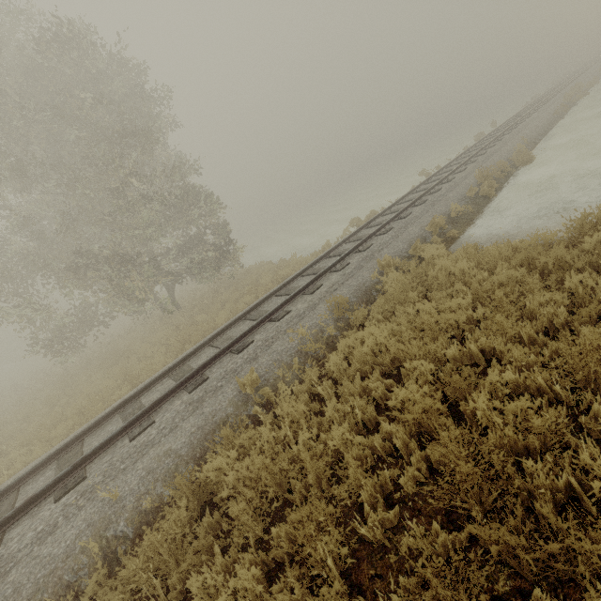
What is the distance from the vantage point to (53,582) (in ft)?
13.5

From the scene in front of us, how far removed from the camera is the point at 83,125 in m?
11.7

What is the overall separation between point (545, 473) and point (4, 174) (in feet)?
56.0

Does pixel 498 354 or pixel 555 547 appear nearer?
pixel 555 547

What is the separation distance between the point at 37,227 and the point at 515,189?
22.9 m

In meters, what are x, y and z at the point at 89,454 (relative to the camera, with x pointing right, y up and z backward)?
(-4.23, -3.10, -6.03)

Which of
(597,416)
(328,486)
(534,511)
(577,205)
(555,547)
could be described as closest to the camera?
(555,547)

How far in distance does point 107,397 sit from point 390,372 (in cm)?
966

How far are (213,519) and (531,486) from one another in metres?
3.77

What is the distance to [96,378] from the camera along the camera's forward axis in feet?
44.8

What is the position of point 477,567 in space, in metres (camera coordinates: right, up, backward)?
(1.42, -2.14, -2.40)

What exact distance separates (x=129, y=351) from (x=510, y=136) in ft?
77.2

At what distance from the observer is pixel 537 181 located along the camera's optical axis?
11367 millimetres

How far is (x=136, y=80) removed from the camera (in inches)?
623

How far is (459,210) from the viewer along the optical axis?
10.2m

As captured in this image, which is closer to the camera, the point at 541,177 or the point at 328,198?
the point at 541,177

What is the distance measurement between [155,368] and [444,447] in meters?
9.80

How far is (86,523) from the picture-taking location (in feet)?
15.5

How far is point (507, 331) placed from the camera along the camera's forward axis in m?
4.49

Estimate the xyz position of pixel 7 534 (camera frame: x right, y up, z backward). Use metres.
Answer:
(-5.04, -4.04, -5.18)

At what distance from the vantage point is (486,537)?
2348 millimetres

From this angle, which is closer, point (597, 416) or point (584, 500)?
point (584, 500)

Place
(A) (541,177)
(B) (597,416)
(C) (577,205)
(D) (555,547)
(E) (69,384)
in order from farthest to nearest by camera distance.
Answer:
(E) (69,384) > (A) (541,177) > (C) (577,205) > (B) (597,416) > (D) (555,547)
